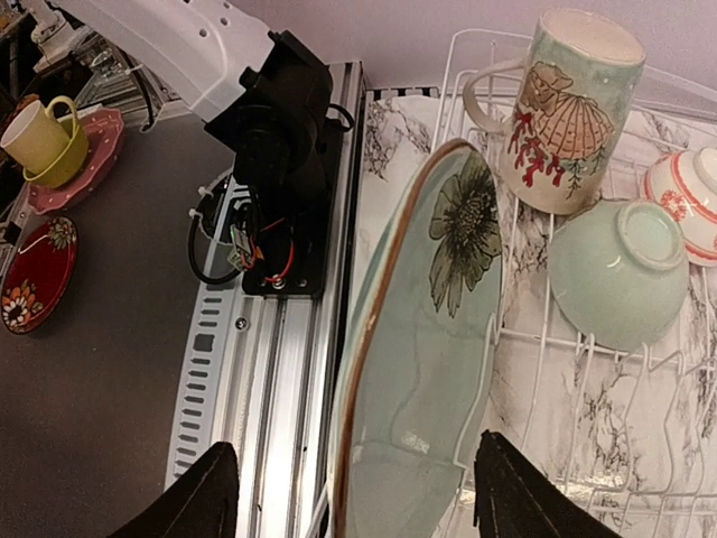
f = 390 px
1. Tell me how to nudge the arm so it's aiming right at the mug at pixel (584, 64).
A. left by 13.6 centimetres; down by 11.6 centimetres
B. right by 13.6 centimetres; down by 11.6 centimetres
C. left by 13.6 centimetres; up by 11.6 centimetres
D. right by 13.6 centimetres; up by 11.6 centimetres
D
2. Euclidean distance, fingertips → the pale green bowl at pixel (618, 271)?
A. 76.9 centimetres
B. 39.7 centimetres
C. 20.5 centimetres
C
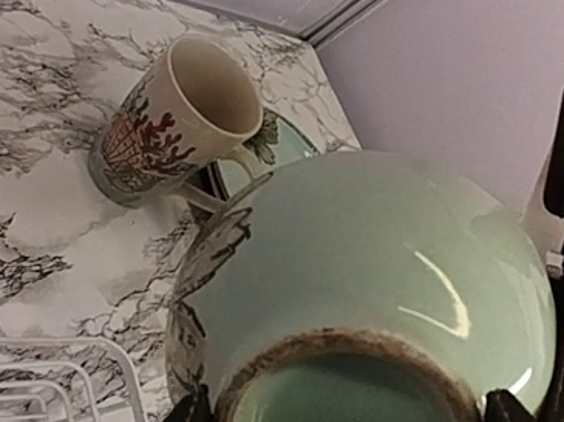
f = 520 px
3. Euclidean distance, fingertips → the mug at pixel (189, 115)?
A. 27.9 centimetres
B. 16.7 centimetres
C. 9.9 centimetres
A
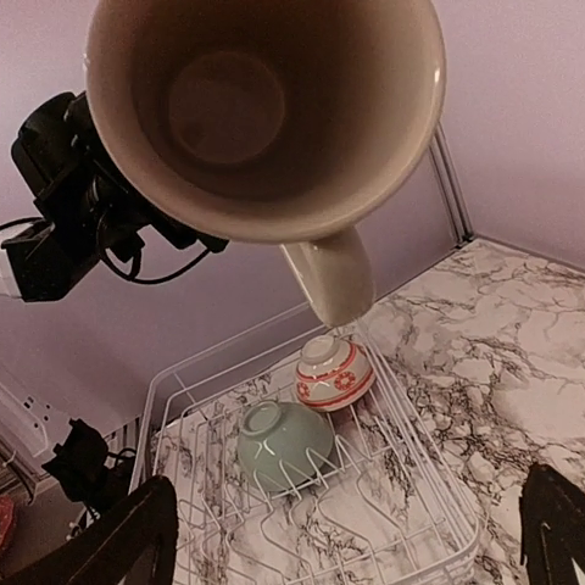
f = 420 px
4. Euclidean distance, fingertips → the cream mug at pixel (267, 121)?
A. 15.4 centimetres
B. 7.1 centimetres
A
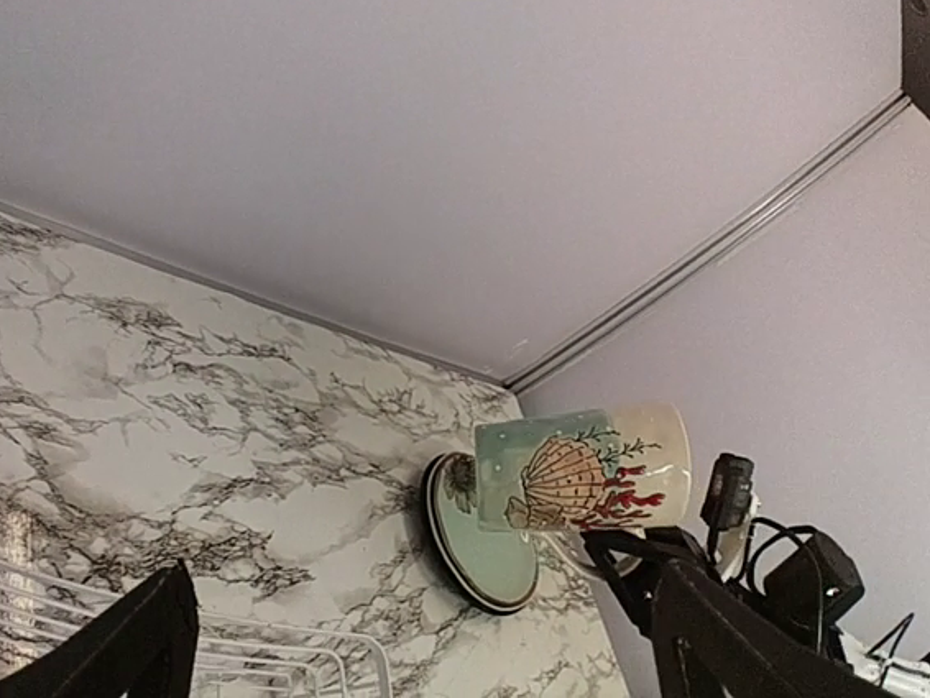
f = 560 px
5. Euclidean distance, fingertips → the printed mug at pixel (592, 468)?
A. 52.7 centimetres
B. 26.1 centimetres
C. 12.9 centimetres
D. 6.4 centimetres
B
